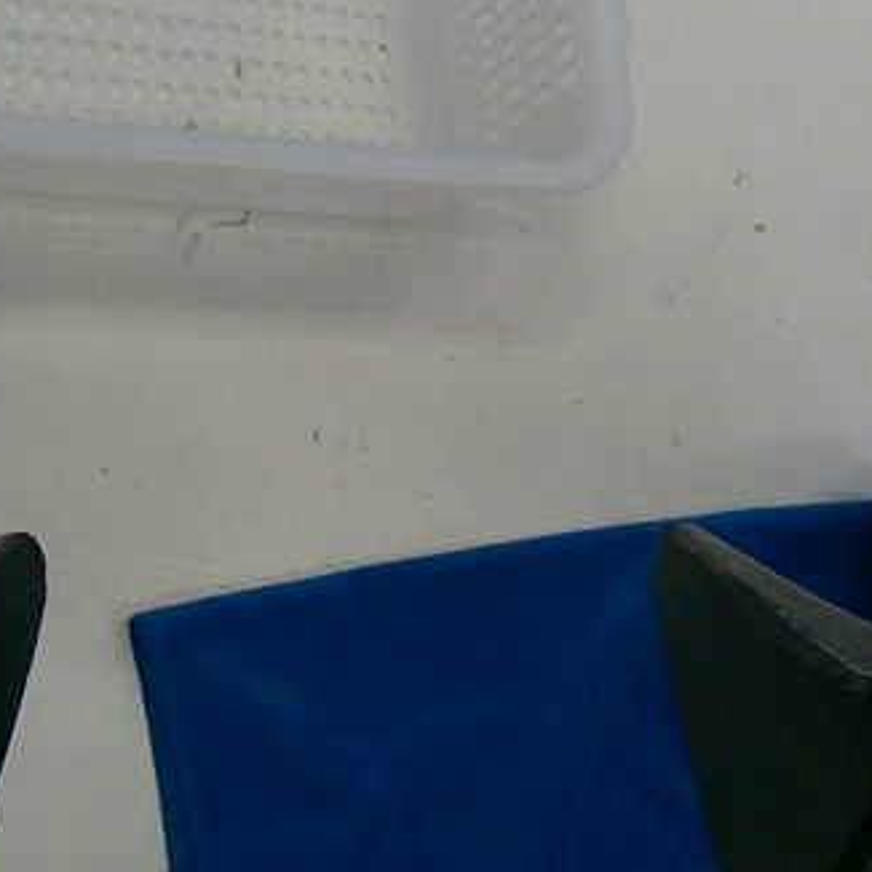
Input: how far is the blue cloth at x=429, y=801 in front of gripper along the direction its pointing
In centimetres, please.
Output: around 4.6 cm
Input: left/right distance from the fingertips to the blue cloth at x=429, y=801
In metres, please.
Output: 0.016 m to the right
